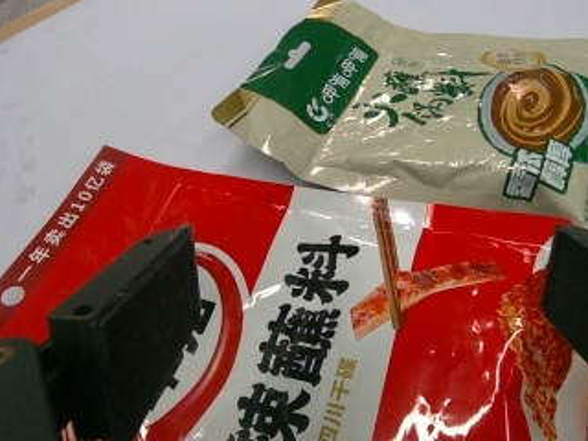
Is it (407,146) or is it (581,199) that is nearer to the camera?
(581,199)

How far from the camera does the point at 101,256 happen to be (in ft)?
0.578

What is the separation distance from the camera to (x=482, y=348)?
0.112 meters

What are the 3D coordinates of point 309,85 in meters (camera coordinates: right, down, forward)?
(0.008, -0.068, 0.201)

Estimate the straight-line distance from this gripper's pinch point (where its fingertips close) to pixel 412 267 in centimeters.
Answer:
3.3

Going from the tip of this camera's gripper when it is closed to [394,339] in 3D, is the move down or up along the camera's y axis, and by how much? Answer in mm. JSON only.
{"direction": "down", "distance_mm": 30}

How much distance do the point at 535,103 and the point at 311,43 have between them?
11.7 centimetres

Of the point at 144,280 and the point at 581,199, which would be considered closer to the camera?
the point at 144,280

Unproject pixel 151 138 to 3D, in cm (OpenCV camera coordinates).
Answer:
(-7.8, -4.5, 22.8)

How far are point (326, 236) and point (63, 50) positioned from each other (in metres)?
0.266

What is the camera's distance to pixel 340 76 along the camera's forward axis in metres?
0.211

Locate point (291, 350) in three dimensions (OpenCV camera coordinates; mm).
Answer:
(-1, 44, 136)

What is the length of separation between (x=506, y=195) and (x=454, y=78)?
7.4 centimetres

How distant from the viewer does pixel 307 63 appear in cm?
20.7

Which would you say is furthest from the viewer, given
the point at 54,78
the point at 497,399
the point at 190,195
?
the point at 54,78

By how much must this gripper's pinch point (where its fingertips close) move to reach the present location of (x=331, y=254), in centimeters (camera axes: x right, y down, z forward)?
(-0.5, 0.5, 3.8)

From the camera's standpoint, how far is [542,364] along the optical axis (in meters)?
0.108

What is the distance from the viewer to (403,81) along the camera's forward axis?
0.200 metres

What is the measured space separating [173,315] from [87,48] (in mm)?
287

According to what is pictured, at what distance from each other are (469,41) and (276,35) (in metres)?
0.118

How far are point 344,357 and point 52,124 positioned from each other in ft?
0.762

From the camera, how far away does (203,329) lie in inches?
5.97

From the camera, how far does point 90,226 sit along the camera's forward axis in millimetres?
184

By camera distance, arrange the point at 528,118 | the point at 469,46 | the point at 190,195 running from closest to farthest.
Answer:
the point at 528,118, the point at 190,195, the point at 469,46

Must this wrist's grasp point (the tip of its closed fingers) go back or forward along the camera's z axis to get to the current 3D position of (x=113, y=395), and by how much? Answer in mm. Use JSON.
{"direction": "back", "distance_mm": 48}

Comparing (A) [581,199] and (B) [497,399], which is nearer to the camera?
(B) [497,399]

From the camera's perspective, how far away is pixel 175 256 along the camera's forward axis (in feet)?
0.277
